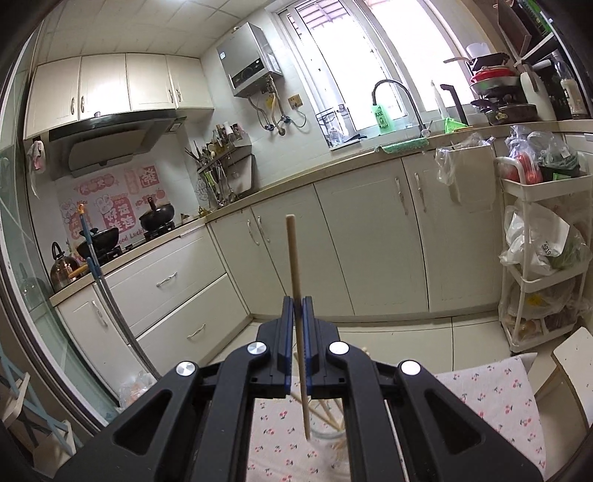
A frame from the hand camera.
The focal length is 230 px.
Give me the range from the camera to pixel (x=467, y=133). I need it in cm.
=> Estimated at 53.6 cm.
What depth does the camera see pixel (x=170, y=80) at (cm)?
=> Roughly 121.4 cm.
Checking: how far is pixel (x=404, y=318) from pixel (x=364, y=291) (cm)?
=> Straight line: 24.6 cm.
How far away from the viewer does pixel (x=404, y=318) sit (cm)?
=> Depth: 97.3 cm.
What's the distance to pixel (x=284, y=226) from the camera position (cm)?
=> 107.3 cm.
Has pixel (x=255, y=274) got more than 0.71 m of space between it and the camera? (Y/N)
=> Y
